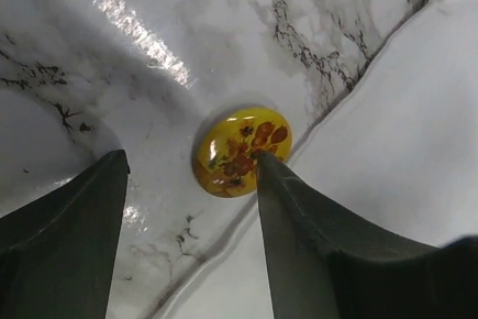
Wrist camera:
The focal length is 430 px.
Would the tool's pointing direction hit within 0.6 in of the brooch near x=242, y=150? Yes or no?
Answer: no
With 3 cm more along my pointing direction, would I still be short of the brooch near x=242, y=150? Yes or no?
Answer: no
